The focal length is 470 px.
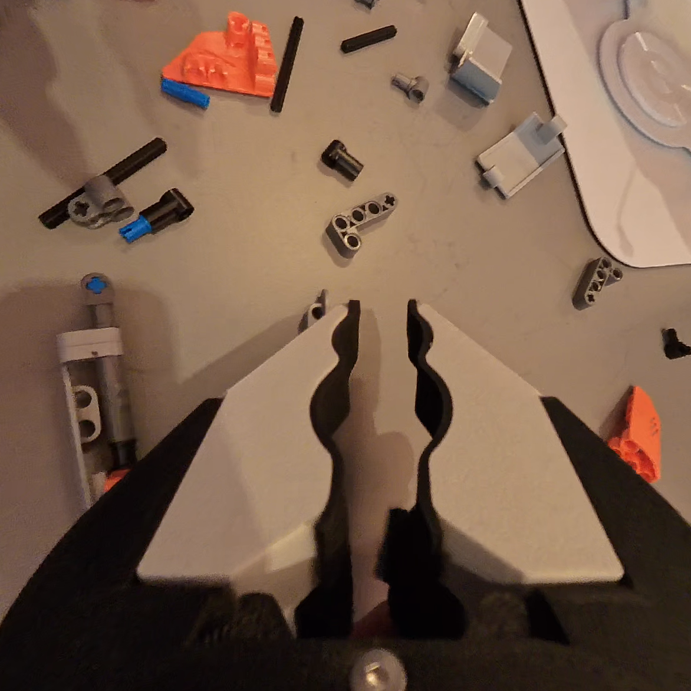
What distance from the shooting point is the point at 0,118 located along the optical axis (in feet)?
0.52

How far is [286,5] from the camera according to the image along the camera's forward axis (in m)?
0.20

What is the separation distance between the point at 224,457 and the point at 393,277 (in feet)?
0.41

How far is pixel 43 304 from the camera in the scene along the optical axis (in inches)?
5.83

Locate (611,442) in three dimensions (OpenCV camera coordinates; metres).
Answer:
(0.118, 0.043, 0.200)

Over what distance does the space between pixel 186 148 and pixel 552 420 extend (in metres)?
0.15

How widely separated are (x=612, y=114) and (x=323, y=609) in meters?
0.29

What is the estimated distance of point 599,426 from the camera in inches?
8.06

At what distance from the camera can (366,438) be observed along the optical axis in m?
0.17

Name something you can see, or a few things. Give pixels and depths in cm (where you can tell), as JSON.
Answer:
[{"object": "orange wedge", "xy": [635, 441], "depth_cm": 19.0}, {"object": "grey L-shaped beam", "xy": [358, 221], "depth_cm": 18.7}, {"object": "orange panel", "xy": [225, 64], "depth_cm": 18.2}, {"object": "small grey beam", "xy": [315, 311]}, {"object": "grey desk", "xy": [461, 275], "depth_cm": 20.1}]

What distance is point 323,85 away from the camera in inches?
7.93

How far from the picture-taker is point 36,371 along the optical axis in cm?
14.3

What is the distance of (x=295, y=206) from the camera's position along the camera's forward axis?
183mm

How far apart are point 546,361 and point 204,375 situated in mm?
143

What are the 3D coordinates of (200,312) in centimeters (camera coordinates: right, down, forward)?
(-4.7, -1.1, 16.2)
